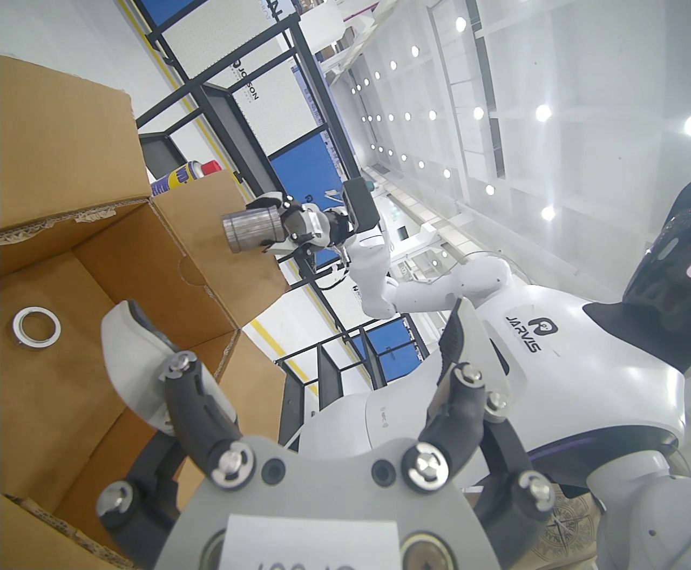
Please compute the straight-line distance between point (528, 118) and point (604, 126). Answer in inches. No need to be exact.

around 45 in

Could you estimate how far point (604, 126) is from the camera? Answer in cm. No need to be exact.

around 332 cm

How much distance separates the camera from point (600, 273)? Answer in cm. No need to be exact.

around 411 cm

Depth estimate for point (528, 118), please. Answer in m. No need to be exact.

around 4.16 m

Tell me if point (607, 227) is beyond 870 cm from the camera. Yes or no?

no

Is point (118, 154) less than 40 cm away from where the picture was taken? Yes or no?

yes

